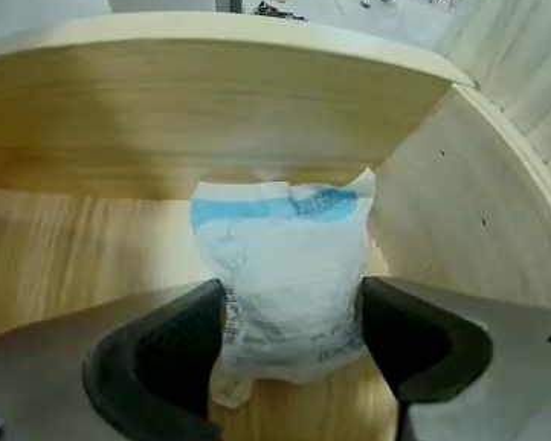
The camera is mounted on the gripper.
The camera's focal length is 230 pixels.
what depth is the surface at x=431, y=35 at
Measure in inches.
71.5 inches.

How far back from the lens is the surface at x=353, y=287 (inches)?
3.5 inches.

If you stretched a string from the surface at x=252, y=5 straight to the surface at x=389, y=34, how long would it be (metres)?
1.458 metres.

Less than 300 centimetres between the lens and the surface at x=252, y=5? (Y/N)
Y.

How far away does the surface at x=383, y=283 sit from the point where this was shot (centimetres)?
8.2 centimetres.

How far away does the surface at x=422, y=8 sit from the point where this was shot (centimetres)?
218.7 centimetres.

